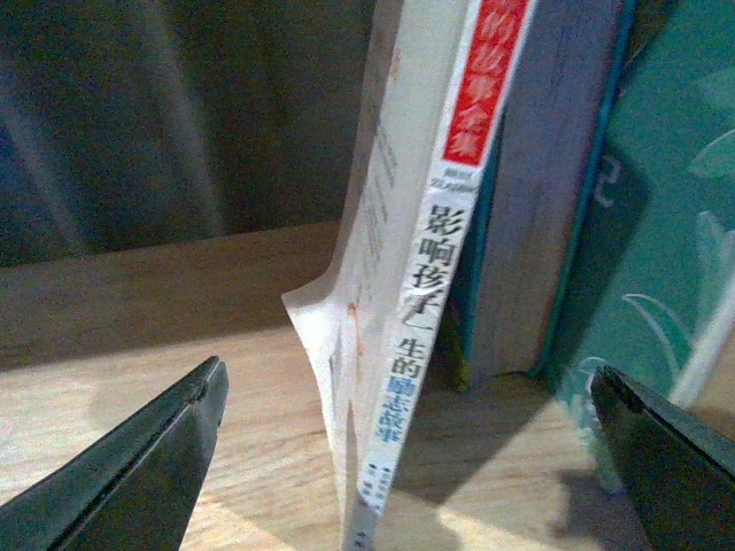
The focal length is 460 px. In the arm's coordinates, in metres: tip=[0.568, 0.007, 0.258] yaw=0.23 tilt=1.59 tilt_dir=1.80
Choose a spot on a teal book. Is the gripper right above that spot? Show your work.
Teal book: pixel (662, 206)
Spot straight below the gripper: (407, 377)
Error right in the picture ~ 0.080 m
Error up in the picture ~ 0.049 m
Picture right, in the arm's axes = (cos(yaw), sin(yaw)) = (cos(0.23), sin(0.23)) = (0.974, 0.228)
Picture up, in the arm's axes = (-sin(yaw), cos(yaw)) = (-0.228, 0.974)
Move = error right * picture right + error up * picture up = 0.080 * (0.974, 0.228) + 0.049 * (-0.228, 0.974) = (0.067, 0.066) m
Target = tip + move = (0.568, 0.007) + (0.067, 0.066) = (0.635, 0.073) m
Distance to move = sqrt(0.067**2 + 0.066**2) = 0.094 m
Lined up (within 0.02 m)? 0.094 >= 0.02, so no
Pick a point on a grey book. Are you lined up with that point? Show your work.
Grey book: pixel (541, 219)
Spot straight below the gripper: (407, 377)
Error right in the picture ~ 0.057 m
Error up in the picture ~ 0.082 m
Picture right, in the arm's axes = (cos(yaw), sin(yaw)) = (cos(0.23), sin(0.23)) = (0.974, 0.228)
Picture up, in the arm's axes = (-sin(yaw), cos(yaw)) = (-0.228, 0.974)
Move = error right * picture right + error up * picture up = 0.057 * (0.974, 0.228) + 0.082 * (-0.228, 0.974) = (0.037, 0.093) m
Target = tip + move = (0.568, 0.007) + (0.037, 0.093) = (0.605, 0.100) m
Distance to move = sqrt(0.037**2 + 0.093**2) = 0.100 m
Lined up (within 0.02 m)? 0.100 >= 0.02, so no
